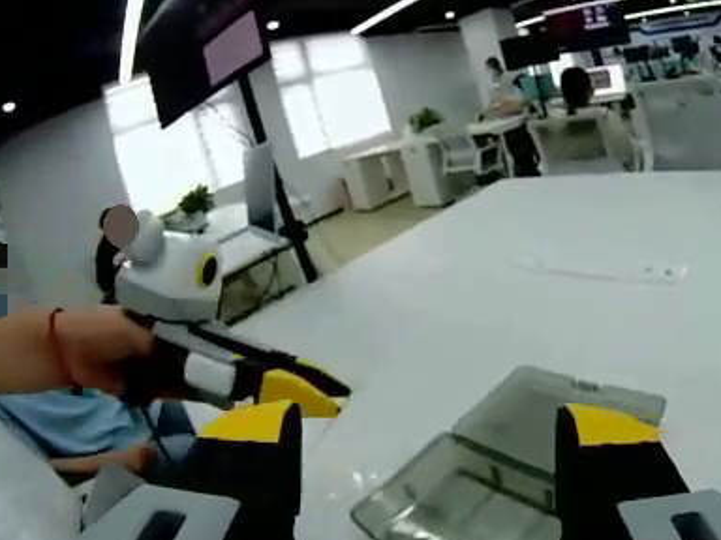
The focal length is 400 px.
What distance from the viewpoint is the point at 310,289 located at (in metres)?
0.896

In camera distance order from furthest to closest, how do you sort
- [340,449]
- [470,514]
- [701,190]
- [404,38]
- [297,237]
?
[404,38]
[297,237]
[701,190]
[340,449]
[470,514]

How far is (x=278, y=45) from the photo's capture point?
4.793 m

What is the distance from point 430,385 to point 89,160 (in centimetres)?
504.3

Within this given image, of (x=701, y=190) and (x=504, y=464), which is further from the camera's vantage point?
(x=701, y=190)

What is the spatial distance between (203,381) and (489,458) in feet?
0.734

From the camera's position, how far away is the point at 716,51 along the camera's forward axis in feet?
11.670

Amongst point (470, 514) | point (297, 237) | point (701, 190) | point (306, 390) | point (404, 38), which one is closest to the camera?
point (306, 390)

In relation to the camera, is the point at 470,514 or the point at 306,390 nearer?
the point at 306,390

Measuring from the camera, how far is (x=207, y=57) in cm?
83.8

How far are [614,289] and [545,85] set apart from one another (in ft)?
11.341

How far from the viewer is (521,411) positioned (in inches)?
12.98

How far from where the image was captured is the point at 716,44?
3497mm

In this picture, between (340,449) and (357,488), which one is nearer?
(357,488)

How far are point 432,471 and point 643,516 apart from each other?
0.976ft

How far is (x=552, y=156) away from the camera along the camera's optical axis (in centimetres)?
187.1

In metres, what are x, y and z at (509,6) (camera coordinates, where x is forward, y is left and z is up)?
(4.902, -2.197, 4.129)

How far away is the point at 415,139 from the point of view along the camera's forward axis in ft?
12.672

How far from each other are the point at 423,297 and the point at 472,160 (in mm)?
3123

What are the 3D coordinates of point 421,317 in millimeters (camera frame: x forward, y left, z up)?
(615, -94, -75)

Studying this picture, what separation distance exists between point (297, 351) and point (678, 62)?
694.6 cm

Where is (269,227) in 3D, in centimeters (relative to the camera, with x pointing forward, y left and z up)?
(98.7, 23.2, 10.3)

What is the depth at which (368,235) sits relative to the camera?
3.978 m
